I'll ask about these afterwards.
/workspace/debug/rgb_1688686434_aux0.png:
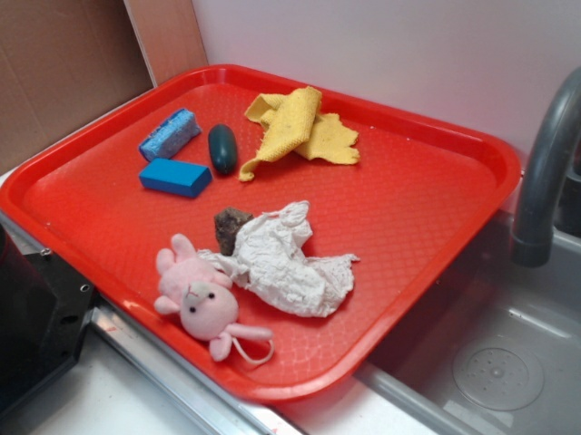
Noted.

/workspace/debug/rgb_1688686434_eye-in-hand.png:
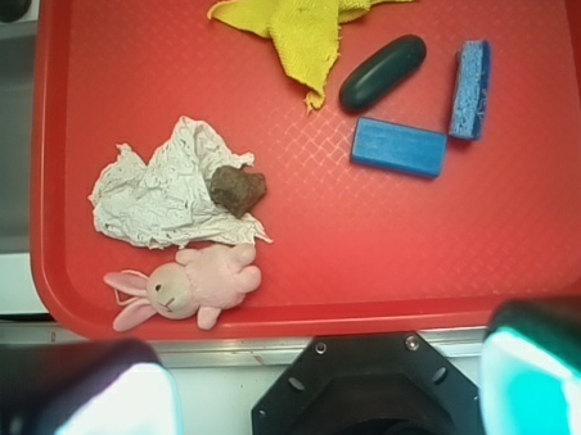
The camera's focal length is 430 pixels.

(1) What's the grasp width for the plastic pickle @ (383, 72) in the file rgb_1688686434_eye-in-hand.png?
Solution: 27mm
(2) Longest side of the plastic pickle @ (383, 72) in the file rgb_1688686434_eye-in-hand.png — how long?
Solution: 72mm
